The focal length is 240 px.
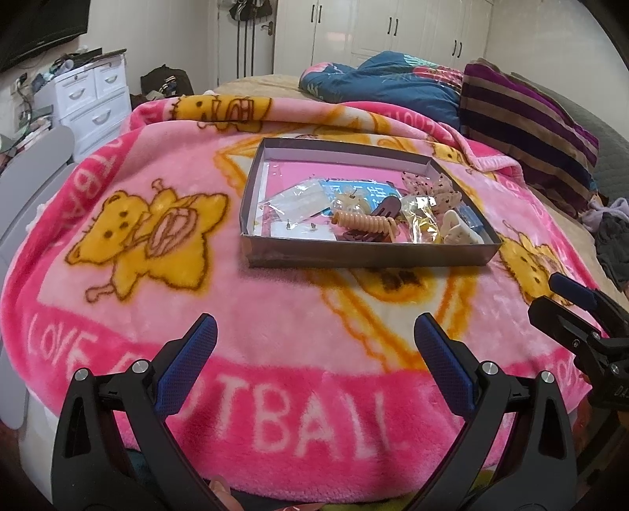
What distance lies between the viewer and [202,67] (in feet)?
7.112

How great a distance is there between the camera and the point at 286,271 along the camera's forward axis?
0.720 feet

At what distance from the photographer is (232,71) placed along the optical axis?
2.416 meters

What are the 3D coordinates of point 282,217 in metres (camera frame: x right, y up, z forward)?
(-0.034, 0.035, 0.257)

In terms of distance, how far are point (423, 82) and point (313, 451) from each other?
810 mm

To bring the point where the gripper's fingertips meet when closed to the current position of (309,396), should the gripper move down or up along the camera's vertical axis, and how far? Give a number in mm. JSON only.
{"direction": "down", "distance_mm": 61}

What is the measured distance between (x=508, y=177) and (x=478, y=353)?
23.50 inches

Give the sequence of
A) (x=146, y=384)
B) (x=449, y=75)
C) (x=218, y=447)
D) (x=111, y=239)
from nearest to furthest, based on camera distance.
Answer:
1. (x=146, y=384)
2. (x=218, y=447)
3. (x=111, y=239)
4. (x=449, y=75)

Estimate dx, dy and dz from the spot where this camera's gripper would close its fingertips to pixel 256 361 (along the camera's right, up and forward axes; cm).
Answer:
(-4.1, -4.4, 2.6)

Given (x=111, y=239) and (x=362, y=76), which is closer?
(x=111, y=239)

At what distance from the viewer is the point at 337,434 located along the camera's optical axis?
117mm

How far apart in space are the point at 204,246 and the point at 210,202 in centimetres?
7.8

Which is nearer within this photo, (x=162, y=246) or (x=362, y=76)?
(x=162, y=246)

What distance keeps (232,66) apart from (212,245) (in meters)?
3.351

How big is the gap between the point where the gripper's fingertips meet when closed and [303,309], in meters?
0.067

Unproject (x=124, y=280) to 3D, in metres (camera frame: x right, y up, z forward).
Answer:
(-0.189, -0.030, 0.185)

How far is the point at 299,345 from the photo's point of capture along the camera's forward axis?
0.172m

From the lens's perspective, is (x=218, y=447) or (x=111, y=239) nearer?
(x=218, y=447)

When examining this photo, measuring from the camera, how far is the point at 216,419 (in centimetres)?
11.0

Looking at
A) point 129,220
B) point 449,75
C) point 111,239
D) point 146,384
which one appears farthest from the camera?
point 449,75

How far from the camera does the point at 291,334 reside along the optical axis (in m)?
0.178

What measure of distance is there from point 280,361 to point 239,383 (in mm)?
34

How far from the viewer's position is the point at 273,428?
115 millimetres

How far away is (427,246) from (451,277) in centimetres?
5.8

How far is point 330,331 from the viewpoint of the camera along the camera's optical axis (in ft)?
0.606

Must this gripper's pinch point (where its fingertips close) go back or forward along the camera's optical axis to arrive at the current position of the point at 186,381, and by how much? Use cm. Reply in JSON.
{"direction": "back", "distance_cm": 5.5}

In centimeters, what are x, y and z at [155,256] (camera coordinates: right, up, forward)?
(-16.2, -0.6, 20.8)
